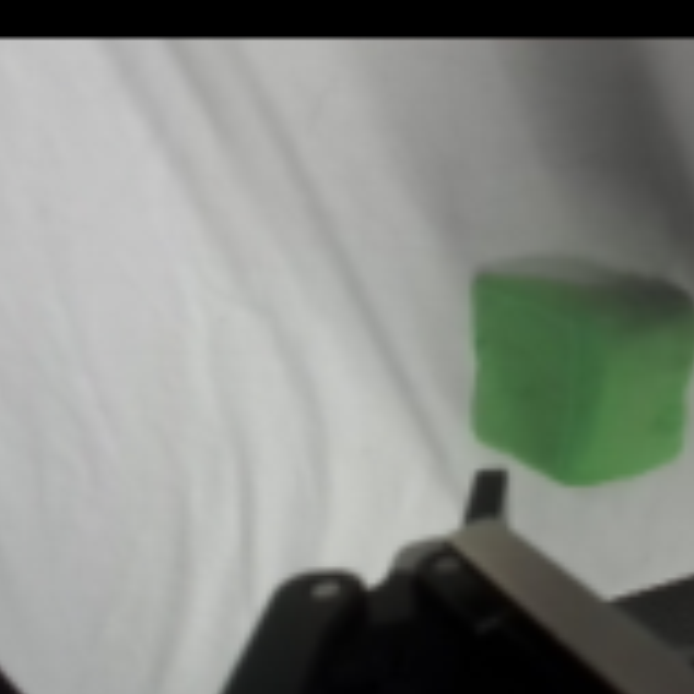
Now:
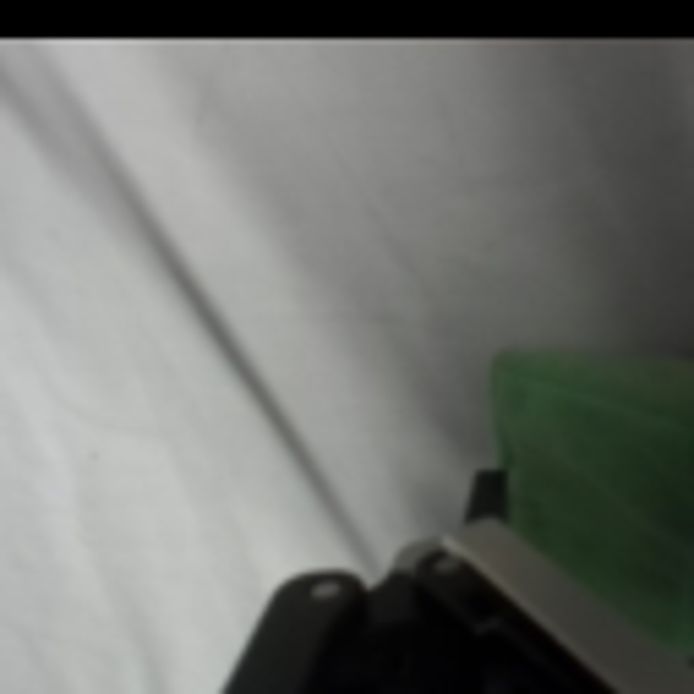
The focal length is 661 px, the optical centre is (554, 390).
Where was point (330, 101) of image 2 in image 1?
[390, 116]
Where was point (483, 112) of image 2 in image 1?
[478, 131]
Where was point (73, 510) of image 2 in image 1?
[205, 354]
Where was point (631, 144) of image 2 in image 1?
[563, 157]
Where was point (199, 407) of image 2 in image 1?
[292, 293]
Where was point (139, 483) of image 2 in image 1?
[248, 339]
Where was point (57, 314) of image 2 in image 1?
[211, 228]
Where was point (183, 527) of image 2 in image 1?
[273, 369]
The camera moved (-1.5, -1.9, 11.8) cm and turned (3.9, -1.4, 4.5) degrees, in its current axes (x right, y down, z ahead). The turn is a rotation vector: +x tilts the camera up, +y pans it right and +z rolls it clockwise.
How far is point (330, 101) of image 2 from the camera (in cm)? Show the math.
In image 1: (390, 116)
Lens distortion: small
With the camera's turn undone = (390, 116) rotated by (-3.9, 1.4, -4.5) degrees = (392, 181)
Parallax in y = 181 - 101 = 80 px
Pixels from centre = 181 - 390 = -209 px
Depth = (focal length * move down - pixels from centre * move ahead) / parallax = (661 * (-1.9) - (-209) * 11.8) / 80 = (-1255.9 - (-2466.2)) / 80 = 1210.3 / 80 = 15.1 cm
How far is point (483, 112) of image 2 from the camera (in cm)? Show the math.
In image 1: (478, 131)
Lens distortion: small
With the camera's turn undone = (478, 131) rotated by (-3.9, 1.4, -4.5) degrees = (478, 188)
Parallax in y = 188 - 112 = 76 px
Pixels from centre = 188 - 390 = -202 px
Depth = (focal length * move down - pixels from centre * move ahead) / parallax = (661 * (-1.9) - (-202) * 11.8) / 76 = (-1255.9 - (-2383.6)) / 76 = 1127.7 / 76 = 14.8 cm
